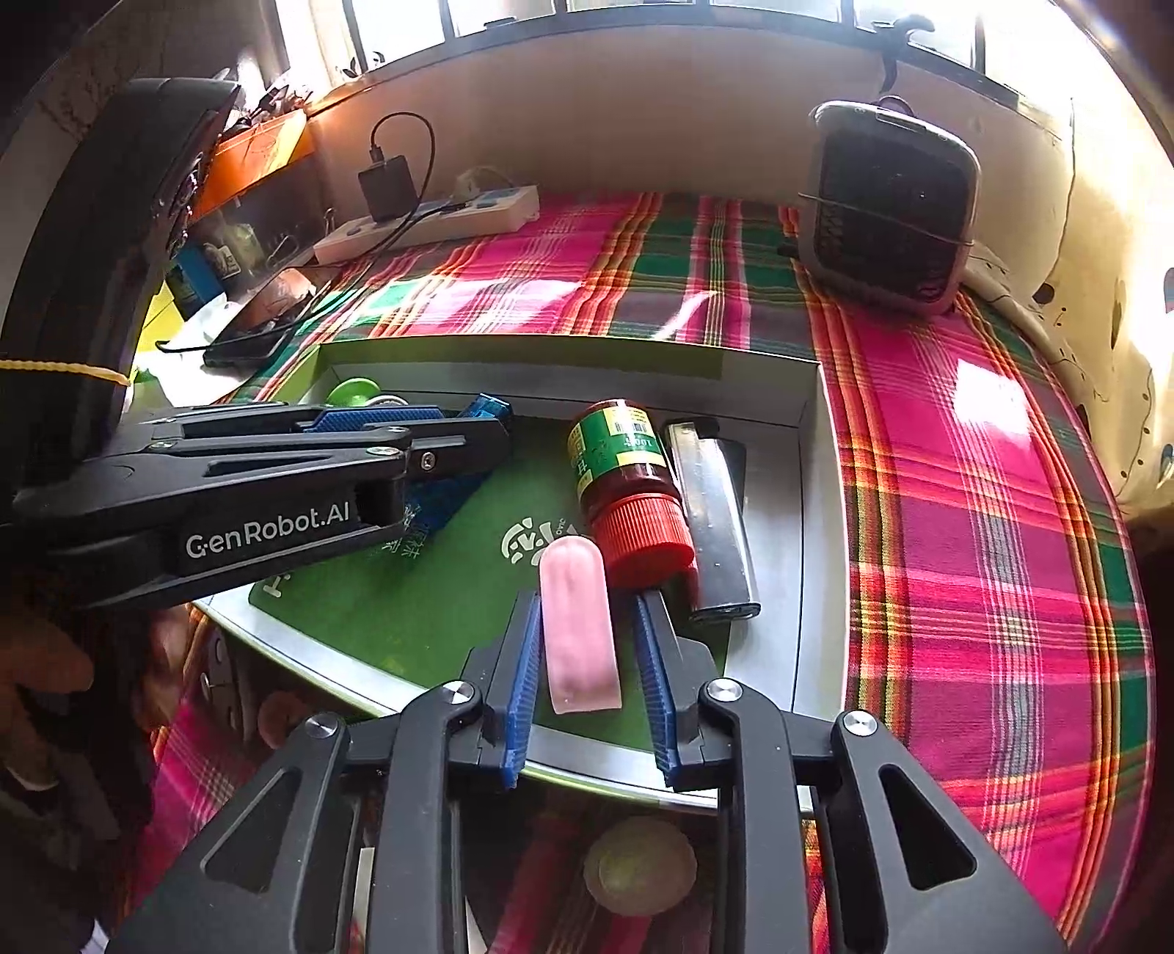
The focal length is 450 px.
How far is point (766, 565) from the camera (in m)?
0.142
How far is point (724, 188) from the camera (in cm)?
36.9
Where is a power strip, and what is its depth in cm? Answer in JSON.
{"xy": [503, 210], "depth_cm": 33.9}
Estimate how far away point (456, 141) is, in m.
0.397
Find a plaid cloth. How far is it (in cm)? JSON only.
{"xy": [952, 643], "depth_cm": 11.3}
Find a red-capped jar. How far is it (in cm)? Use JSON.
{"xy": [629, 498], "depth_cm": 12.8}
